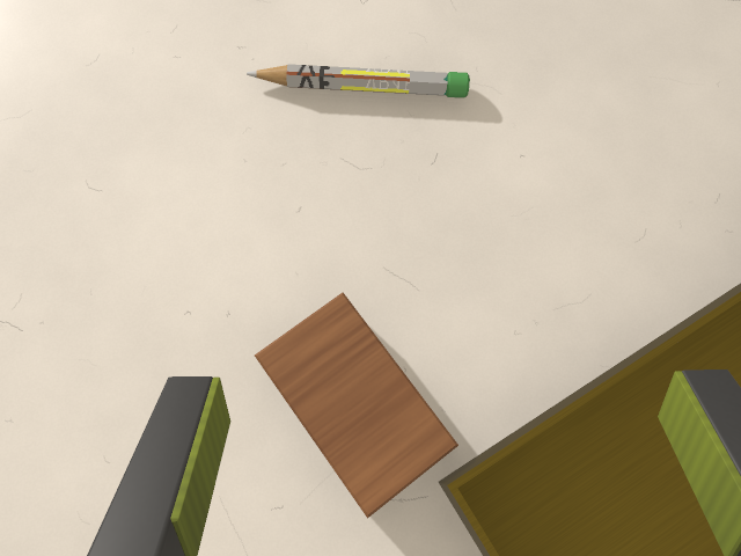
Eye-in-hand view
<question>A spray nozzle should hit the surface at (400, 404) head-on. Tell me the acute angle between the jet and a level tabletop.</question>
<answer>About 90 degrees.</answer>
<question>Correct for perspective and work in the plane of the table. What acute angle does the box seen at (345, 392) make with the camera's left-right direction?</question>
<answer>About 53 degrees.</answer>
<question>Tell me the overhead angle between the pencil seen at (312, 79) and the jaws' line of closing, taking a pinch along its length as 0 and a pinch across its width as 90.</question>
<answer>About 4 degrees.</answer>
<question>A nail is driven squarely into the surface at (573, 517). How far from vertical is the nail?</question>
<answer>About 0 degrees.</answer>
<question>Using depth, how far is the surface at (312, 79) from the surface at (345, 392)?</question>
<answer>About 12.1 cm.</answer>
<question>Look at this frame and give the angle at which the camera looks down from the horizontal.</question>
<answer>About 74 degrees.</answer>
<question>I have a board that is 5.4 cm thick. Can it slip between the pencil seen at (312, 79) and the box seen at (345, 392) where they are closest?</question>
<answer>Yes.</answer>
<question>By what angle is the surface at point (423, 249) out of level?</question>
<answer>About 0 degrees.</answer>
